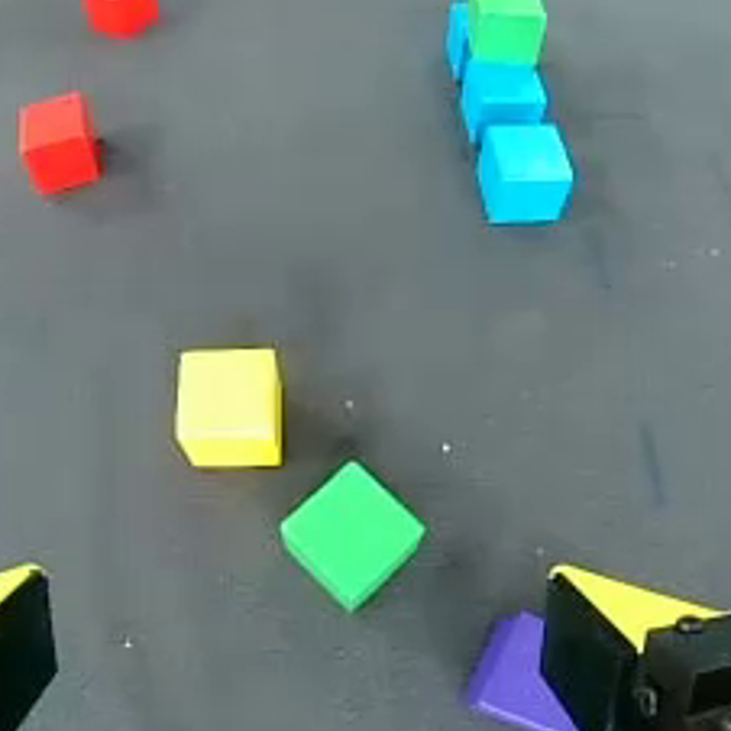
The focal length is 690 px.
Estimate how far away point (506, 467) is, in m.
0.225
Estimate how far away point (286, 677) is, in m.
0.195
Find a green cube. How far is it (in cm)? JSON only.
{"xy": [350, 532], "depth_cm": 18.7}
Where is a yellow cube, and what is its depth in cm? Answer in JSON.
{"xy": [234, 409], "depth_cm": 20.7}
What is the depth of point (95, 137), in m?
0.309
